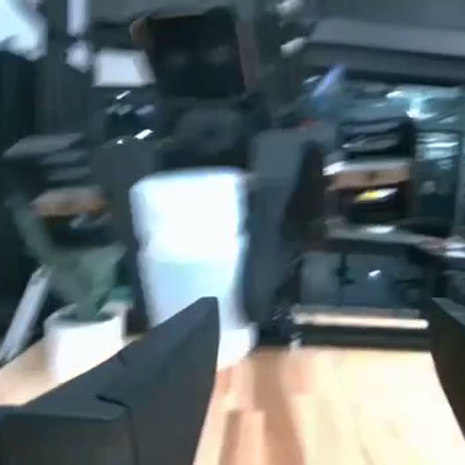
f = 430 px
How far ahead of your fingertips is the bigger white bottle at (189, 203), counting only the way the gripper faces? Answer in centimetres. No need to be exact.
about 3 cm
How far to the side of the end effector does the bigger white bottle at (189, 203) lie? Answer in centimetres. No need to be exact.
left 4 cm
